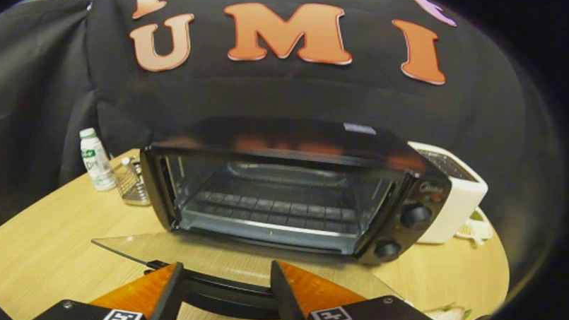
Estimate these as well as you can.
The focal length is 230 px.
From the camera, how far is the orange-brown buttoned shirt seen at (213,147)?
I can't spot any orange-brown buttoned shirt.
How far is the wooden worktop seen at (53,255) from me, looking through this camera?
0.233 m.
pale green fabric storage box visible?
no
